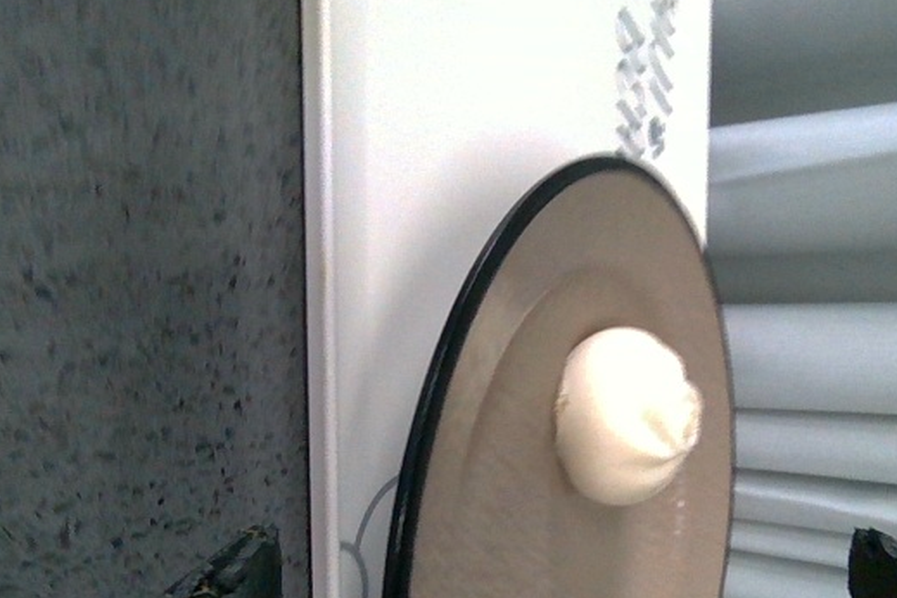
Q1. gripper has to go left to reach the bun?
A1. No.

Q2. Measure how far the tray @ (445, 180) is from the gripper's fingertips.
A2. Roughly 14.7 cm.

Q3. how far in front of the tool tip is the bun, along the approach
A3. Roughly 10.4 cm.

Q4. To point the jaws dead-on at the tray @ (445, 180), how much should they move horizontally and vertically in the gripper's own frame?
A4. Left by 2.4 cm and up by 2.0 cm.

